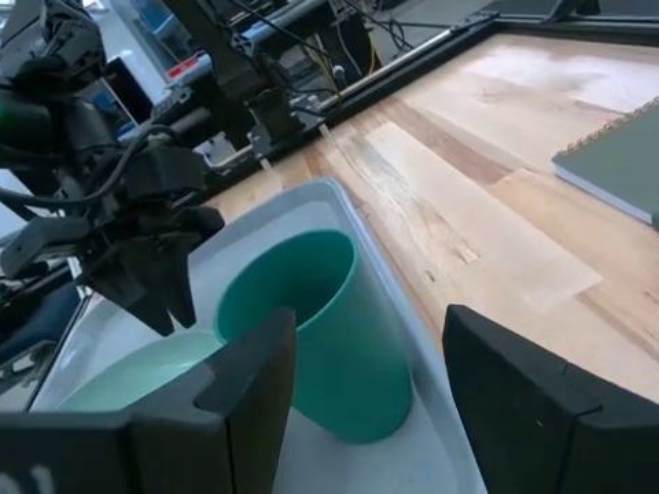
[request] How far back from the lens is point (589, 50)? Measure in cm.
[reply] Estimated at 49.7 centimetres.
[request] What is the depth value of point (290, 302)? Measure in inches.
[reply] Maybe 10.4 inches.
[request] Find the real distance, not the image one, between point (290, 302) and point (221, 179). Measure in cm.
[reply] Around 53.2 centimetres.
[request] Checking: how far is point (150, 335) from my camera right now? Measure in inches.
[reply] It's roughly 18.7 inches from the lens.
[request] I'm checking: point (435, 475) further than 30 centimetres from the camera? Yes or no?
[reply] No.
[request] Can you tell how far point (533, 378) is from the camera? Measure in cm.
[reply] 6.7 centimetres.
